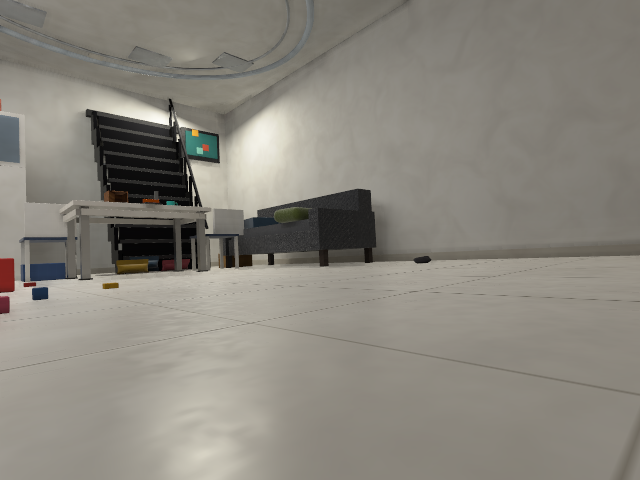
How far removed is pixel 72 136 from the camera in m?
5.730

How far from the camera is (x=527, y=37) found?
11.347ft

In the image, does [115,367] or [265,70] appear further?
[265,70]

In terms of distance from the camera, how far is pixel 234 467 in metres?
0.231

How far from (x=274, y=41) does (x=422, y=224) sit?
10.658 ft

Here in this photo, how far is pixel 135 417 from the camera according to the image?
314 mm

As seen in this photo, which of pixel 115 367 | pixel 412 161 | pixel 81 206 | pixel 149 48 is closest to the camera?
pixel 115 367

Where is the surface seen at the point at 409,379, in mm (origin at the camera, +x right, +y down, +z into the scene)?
(90, 141, 373)

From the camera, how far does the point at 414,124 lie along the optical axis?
4.347m

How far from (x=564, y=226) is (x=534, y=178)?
51.1 centimetres

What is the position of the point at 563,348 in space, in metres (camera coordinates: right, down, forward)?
(0.300, 0.134, 0.455)

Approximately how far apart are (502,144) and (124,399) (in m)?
3.982

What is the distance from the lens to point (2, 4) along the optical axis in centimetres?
410.1

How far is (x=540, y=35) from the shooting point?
3.380 metres

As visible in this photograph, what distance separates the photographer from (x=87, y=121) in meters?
5.883

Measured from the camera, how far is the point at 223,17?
14.889 ft

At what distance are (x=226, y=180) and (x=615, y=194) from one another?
20.695 ft

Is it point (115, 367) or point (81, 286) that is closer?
point (115, 367)

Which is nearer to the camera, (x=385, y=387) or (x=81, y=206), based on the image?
(x=385, y=387)

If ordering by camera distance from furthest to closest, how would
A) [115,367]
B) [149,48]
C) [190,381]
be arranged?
1. [149,48]
2. [115,367]
3. [190,381]

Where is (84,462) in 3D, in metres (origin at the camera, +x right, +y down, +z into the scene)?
(-0.157, 0.148, 0.246)

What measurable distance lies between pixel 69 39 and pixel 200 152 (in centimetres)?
261.6

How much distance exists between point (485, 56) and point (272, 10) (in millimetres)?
2532
